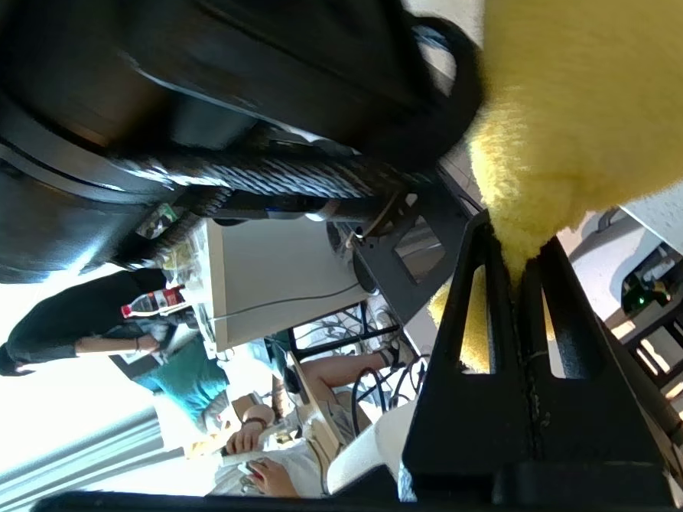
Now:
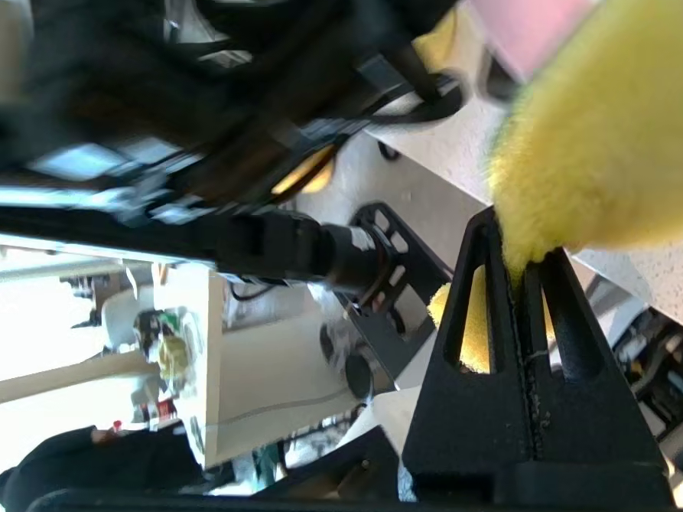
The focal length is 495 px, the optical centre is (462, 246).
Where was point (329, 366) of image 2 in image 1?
[336, 258]
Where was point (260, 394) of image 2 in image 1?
[268, 286]
